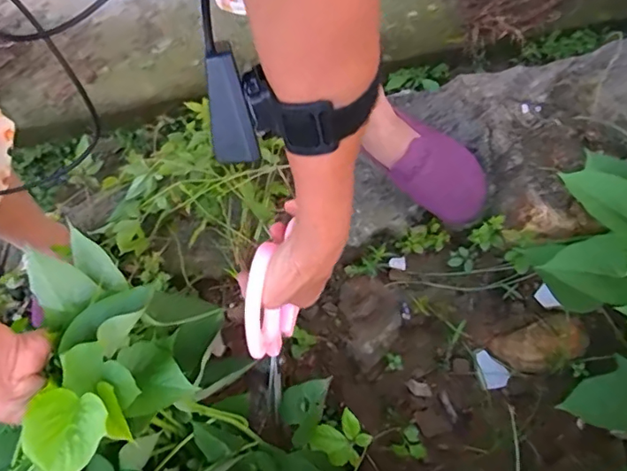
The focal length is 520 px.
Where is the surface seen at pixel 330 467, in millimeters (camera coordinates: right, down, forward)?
(17, 225, 506)

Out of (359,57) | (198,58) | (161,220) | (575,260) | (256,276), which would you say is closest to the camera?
(359,57)

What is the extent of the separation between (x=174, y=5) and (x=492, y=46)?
1.18 meters

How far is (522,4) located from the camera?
178.0 cm

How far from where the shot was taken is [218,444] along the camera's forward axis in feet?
1.60

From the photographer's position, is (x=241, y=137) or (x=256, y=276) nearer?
(x=241, y=137)

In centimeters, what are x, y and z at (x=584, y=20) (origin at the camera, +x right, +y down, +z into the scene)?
(89.9, -71.2, 169.8)

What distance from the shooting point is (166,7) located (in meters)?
1.99

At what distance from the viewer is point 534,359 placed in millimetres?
600

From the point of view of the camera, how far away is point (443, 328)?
25.18 inches

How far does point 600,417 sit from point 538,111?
0.38 m

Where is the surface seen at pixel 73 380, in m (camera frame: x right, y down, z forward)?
(-0.169, 0.102, 0.376)

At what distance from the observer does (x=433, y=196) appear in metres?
0.64

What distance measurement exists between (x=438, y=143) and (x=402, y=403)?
0.32m

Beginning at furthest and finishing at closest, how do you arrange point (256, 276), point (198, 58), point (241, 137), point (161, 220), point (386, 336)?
point (198, 58), point (161, 220), point (386, 336), point (256, 276), point (241, 137)

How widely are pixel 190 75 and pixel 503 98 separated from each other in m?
1.39

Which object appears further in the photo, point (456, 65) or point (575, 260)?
point (456, 65)

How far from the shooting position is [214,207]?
75.5 centimetres

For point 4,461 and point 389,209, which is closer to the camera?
point 4,461

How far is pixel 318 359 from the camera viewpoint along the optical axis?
653mm

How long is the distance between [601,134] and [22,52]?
195.4 centimetres

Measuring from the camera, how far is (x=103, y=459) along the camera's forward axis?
42.4 cm

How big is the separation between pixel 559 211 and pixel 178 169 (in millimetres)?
527
